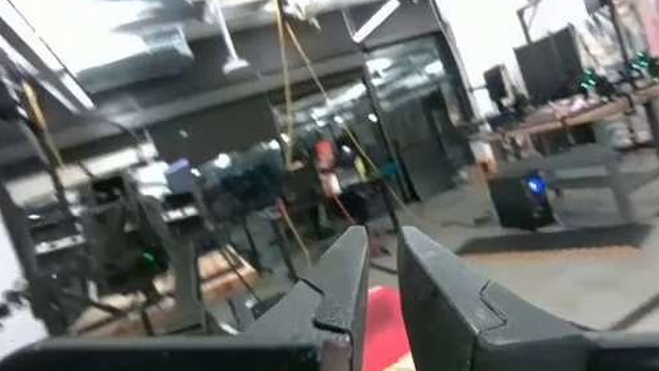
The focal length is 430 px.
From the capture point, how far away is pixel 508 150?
12.601 ft

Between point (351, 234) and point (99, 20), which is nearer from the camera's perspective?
point (351, 234)

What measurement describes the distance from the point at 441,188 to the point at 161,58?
3.373 meters

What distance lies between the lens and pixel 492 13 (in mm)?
4951

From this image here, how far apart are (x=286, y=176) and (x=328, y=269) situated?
14.180ft

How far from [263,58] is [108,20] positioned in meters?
1.482

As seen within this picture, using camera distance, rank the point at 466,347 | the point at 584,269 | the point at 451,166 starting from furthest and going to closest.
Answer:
the point at 451,166 > the point at 584,269 > the point at 466,347

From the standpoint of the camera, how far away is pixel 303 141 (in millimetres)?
4675

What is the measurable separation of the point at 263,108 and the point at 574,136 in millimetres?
2820

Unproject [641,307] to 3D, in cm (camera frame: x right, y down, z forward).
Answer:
(143.1, 55.9, 188.8)

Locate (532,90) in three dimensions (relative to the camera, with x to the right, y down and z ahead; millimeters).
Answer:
(1799, -846, 3677)

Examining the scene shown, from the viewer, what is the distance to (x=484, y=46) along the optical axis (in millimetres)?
5058

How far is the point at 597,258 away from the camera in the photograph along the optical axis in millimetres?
2493

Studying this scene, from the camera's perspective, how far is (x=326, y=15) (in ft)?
15.767

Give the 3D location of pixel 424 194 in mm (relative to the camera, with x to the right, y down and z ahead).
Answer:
(1144, 100, 5104)

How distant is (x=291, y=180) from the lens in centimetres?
439.3

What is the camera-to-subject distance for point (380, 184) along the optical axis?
4.717 m

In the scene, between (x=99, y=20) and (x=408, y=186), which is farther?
(x=408, y=186)

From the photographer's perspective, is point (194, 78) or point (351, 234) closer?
point (351, 234)

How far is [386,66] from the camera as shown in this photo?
5.023 m

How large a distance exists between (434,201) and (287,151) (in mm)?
1929

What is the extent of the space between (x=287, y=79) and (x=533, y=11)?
101.79 inches

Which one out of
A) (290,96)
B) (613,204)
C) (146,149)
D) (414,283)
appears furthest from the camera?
(290,96)
